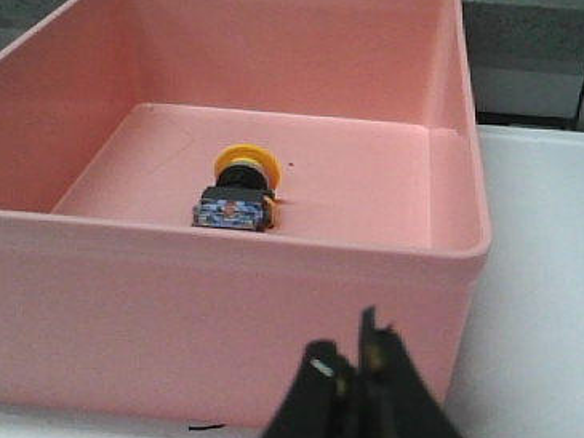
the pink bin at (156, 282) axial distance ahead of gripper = 16.0 cm
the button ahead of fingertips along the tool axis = 30.3 cm
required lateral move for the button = Left
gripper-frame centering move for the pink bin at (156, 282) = Left: 7.2 cm, down: 6.5 cm
